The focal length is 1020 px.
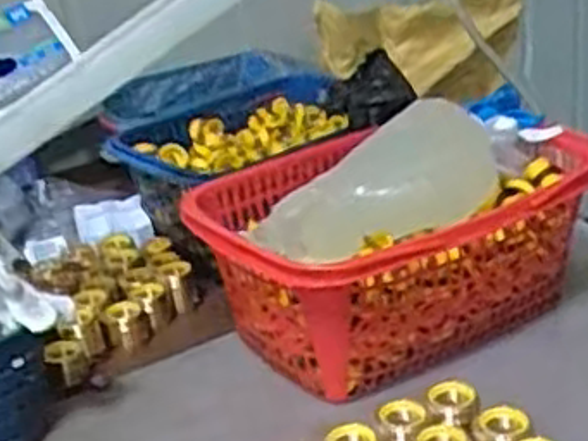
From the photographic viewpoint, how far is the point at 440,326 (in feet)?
2.23

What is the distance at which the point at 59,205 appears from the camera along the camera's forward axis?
0.97 meters

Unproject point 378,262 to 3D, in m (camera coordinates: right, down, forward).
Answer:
(0.051, 0.026, 0.621)

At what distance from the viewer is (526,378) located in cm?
68.5

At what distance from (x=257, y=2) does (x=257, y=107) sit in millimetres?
156

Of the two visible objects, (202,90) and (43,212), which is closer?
(43,212)

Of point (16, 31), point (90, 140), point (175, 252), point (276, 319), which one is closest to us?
point (276, 319)

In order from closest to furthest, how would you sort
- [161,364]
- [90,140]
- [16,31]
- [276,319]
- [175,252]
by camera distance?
1. [276,319]
2. [161,364]
3. [175,252]
4. [16,31]
5. [90,140]

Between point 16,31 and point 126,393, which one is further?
point 16,31

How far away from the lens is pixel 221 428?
639 mm

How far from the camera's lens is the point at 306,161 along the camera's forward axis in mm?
795

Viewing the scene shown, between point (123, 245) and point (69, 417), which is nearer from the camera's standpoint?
point (69, 417)

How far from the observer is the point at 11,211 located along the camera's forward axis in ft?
3.08

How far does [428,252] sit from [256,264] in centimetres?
10.8

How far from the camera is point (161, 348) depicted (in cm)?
79.9

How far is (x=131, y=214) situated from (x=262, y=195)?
212mm

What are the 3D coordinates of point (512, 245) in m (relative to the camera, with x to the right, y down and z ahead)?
(0.147, 0.017, 0.685)

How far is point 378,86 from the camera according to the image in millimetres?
889

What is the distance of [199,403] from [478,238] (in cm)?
21.3

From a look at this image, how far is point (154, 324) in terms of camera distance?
791 mm

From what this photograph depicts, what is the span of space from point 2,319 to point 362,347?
0.752 ft

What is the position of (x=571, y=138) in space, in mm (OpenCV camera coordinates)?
(210, -62, 775)

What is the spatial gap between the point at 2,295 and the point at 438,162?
304 millimetres
